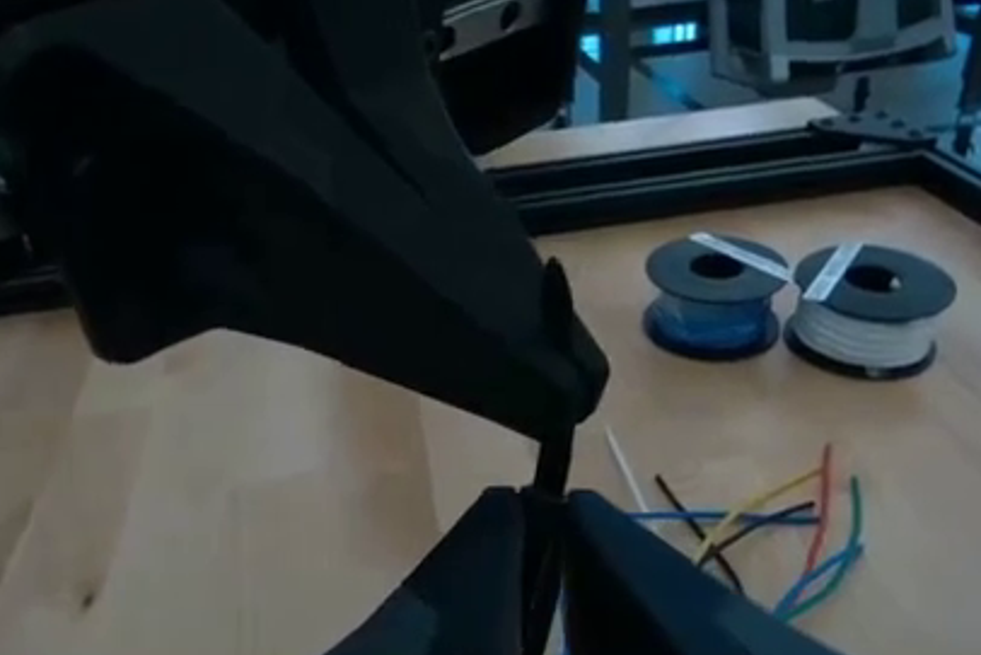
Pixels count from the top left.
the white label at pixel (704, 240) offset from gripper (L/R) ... Right: 110 mm
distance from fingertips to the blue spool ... 288 mm
